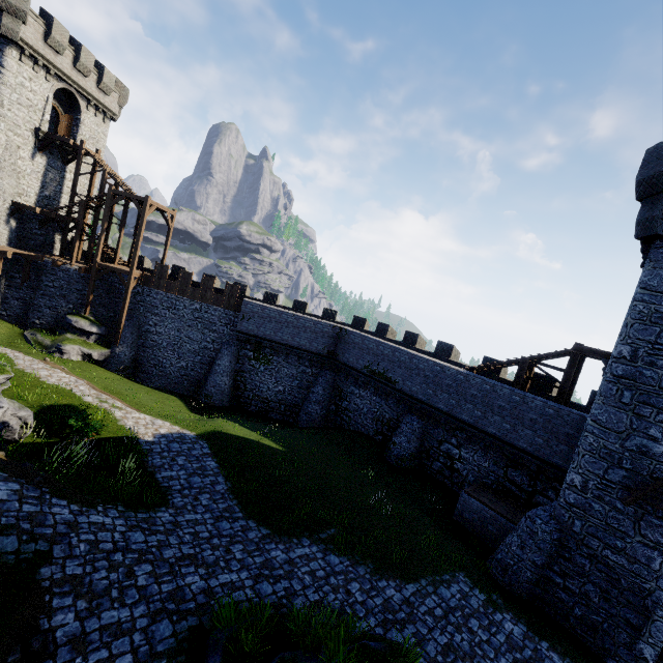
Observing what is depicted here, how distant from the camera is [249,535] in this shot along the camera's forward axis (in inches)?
446

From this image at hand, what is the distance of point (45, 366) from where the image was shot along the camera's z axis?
2006 cm

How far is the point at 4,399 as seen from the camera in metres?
11.0

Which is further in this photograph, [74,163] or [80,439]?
[74,163]

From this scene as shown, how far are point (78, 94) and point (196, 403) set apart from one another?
2816 centimetres

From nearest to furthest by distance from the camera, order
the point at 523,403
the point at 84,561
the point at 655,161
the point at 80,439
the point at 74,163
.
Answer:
1. the point at 84,561
2. the point at 655,161
3. the point at 80,439
4. the point at 523,403
5. the point at 74,163

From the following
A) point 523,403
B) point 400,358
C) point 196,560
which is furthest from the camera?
point 400,358

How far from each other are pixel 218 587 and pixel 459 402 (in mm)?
14470

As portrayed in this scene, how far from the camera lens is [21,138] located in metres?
25.0

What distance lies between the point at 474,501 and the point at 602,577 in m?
5.05

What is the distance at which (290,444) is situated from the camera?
19.5 m

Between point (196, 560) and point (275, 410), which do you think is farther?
point (275, 410)

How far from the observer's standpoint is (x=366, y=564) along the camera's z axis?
11602 millimetres

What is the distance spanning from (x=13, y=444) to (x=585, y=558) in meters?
21.0

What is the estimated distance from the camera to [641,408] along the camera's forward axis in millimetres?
11141

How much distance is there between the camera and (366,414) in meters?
23.9

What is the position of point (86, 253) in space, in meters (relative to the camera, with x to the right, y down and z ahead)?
(-20.80, -6.64, 28.14)

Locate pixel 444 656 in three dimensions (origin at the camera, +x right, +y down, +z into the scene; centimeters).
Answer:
(315, 902, 920)

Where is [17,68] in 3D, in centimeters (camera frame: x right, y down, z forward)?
(-2224, -1858, 2345)

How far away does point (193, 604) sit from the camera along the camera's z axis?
8273mm

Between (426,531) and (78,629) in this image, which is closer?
(78,629)

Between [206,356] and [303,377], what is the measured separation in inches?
323

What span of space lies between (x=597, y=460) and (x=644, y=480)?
4.16 feet
